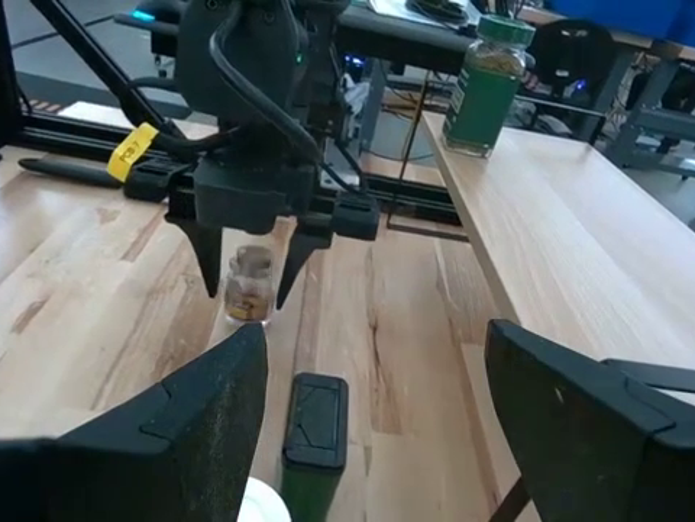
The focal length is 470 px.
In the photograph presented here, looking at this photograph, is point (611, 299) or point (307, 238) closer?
point (611, 299)

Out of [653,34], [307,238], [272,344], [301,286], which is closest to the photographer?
[307,238]

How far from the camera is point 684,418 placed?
6.4 centimetres

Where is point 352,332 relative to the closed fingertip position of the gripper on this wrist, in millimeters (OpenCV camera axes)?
(-4, 45, 312)

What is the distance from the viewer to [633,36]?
216.9 cm

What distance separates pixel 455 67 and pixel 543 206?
62.7 cm

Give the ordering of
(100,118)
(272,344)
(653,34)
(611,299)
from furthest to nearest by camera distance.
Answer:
(653,34) → (100,118) → (272,344) → (611,299)

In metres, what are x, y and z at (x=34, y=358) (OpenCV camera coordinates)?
(-0.223, 0.070, 0.328)

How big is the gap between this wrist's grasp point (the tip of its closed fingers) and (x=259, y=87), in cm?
16.7

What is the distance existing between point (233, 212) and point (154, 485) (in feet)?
0.747

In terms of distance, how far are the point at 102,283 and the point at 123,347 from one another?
0.270 ft

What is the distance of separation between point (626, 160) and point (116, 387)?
308.1 centimetres

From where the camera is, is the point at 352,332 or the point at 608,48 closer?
the point at 352,332

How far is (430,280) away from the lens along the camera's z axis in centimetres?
51.3

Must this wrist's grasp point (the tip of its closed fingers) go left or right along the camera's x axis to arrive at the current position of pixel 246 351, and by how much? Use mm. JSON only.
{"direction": "left", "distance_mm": 27}

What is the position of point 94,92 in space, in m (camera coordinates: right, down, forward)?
(-1.613, -1.076, 2.960)

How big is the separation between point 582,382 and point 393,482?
26.6cm

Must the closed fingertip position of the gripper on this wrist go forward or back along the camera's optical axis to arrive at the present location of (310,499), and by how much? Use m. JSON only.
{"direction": "forward", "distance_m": 0.123}

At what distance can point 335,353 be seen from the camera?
39.5 cm

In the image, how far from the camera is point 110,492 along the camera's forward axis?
4.4cm

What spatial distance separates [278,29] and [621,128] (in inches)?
113.29

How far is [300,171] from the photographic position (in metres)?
0.290

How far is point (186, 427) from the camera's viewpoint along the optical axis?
60mm

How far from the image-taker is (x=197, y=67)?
226mm

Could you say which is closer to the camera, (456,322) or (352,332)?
(352,332)

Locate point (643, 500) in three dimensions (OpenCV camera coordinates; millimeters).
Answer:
(38, 31, 61)

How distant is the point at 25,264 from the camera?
40.5cm
